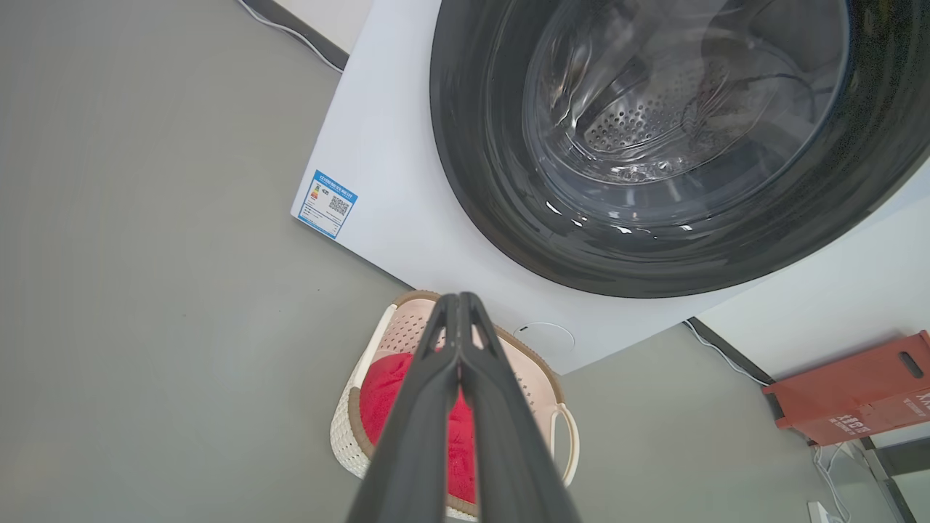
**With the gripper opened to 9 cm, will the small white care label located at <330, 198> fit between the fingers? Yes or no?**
yes

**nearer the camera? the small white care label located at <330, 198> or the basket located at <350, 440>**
the basket

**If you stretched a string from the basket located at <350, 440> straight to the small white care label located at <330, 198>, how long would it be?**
about 13.2 in

